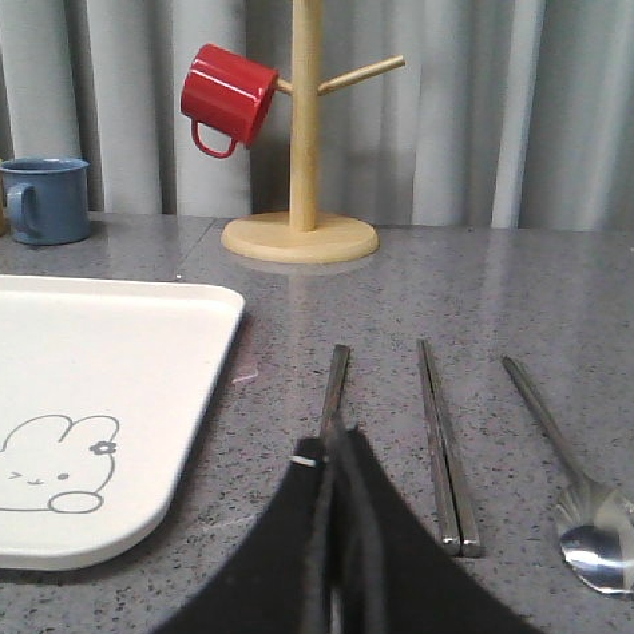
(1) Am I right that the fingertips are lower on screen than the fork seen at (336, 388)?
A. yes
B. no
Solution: A. yes
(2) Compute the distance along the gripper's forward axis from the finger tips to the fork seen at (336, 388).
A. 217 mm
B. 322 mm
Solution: A. 217 mm
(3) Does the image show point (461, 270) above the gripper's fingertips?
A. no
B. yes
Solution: B. yes
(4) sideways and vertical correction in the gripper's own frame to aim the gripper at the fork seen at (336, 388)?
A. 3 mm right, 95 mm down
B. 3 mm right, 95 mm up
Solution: A. 3 mm right, 95 mm down
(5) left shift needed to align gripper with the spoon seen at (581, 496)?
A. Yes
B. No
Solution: B. No
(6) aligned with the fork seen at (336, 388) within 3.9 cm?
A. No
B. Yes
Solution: A. No
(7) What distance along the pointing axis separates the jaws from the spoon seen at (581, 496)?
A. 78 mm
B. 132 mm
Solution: B. 132 mm
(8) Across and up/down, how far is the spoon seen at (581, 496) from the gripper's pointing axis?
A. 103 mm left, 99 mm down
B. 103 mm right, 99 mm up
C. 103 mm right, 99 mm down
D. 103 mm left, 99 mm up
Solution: C. 103 mm right, 99 mm down
